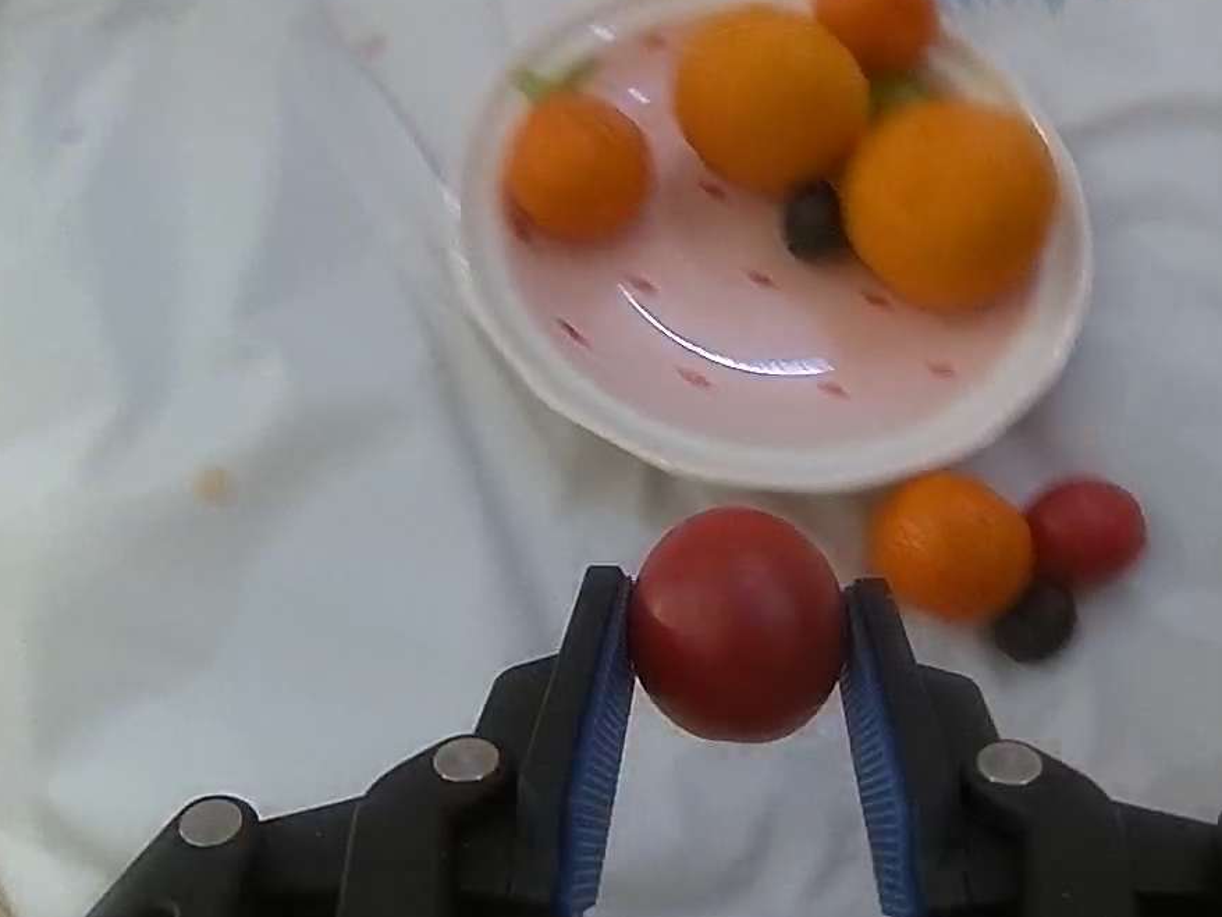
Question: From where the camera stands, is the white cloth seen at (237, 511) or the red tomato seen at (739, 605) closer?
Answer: red tomato

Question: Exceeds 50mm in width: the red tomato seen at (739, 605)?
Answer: No

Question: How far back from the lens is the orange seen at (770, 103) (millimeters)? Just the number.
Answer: 239

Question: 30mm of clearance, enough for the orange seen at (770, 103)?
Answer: No

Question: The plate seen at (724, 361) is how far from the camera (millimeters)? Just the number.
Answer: 251

